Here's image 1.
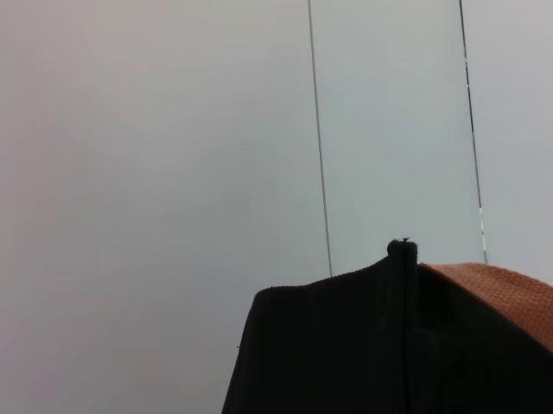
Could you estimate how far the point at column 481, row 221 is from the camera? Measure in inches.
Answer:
~35.3 inches
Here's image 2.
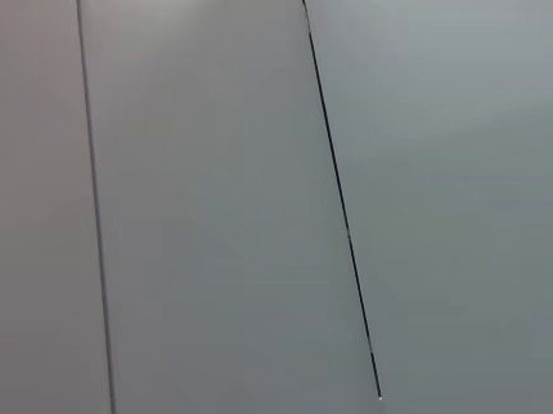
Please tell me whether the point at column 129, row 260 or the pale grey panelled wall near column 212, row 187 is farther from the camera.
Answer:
the pale grey panelled wall near column 212, row 187
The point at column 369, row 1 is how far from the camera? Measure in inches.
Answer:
~42.2 inches
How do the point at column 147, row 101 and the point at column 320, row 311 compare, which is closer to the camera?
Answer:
the point at column 147, row 101
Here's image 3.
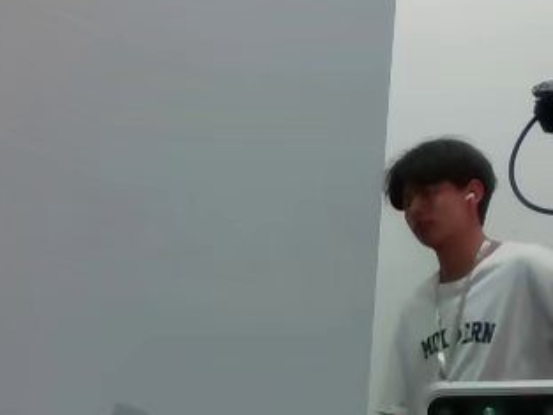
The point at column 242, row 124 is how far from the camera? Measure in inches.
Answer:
~39.1 inches
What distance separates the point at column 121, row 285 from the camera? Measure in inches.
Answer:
~37.6 inches
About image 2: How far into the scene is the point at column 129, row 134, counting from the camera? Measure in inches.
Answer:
~26.3 inches
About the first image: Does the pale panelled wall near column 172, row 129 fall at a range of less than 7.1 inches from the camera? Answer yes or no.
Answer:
no
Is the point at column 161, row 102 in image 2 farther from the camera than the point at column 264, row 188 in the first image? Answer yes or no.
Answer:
yes
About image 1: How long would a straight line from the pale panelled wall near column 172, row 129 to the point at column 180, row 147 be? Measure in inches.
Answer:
~0.6 inches
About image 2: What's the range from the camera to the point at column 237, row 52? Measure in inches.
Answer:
~35.0 inches
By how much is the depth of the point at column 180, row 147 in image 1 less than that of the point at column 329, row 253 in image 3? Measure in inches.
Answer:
20.6 inches
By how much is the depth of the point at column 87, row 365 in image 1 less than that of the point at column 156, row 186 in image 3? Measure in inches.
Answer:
23.7 inches
